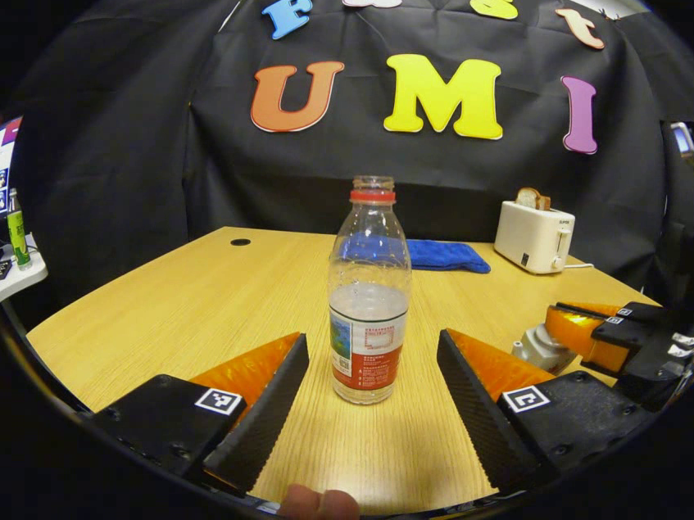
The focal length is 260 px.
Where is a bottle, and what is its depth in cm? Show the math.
Position in the image: (369, 263)
Edge pixels: (328, 288), (409, 291)
Size in the image = sqrt((409 - 328)^2 + (291 - 288)^2) = 81 px
Actual size ≈ 5.2 cm
Distance from the camera = focal length * actual size / size in the image = 260 * 5.2 / 81 = 16.7 cm
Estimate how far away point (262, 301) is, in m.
0.346
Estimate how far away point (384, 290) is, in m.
0.155
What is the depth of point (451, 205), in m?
0.681
